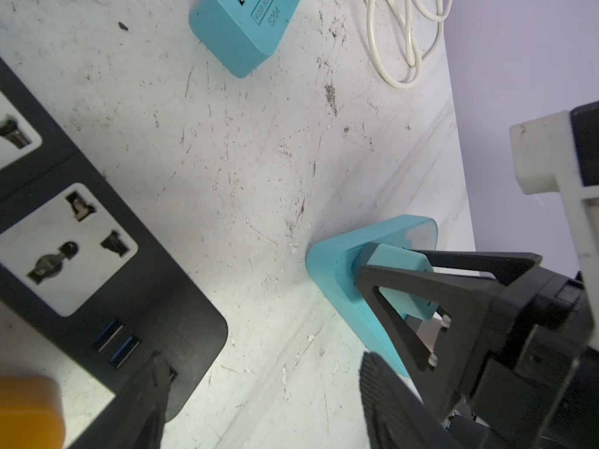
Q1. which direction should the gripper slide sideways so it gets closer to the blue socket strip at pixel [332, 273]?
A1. right

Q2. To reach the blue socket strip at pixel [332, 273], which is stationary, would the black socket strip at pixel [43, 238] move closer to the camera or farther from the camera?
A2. farther

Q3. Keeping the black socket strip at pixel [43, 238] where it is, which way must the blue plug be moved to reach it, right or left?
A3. left

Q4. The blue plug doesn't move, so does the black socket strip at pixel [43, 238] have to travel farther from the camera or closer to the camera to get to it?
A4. farther

